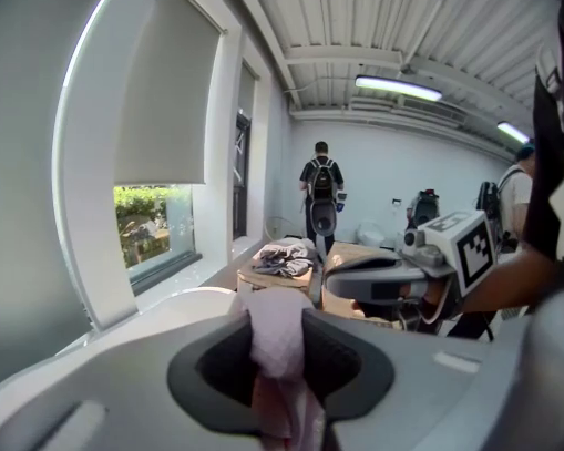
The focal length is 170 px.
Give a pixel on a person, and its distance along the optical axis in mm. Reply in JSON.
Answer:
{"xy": [321, 149], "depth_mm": 2075}

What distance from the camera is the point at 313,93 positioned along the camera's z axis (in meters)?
2.504

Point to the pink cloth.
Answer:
(275,335)

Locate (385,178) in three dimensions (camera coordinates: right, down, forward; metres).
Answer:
(1.981, -0.898, 2.882)

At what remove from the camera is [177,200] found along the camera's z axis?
3.880 ft

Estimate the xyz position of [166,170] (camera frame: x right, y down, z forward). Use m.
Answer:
(-0.689, -0.340, 0.848)

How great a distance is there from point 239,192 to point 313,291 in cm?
148.1

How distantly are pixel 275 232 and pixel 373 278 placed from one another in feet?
8.408

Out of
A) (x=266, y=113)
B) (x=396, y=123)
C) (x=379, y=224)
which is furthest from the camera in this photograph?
(x=379, y=224)

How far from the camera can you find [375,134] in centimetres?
274.9

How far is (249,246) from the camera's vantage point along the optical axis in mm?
1809

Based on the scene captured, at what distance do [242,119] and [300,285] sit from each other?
1.822 meters

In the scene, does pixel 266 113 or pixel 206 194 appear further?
pixel 266 113

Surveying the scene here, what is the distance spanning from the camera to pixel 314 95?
2.574 meters

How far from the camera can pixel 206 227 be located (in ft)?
4.333

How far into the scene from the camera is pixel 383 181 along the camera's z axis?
289.7 centimetres

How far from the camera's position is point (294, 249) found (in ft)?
4.164

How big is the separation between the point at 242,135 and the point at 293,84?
1.164 metres

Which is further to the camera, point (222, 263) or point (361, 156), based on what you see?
point (361, 156)
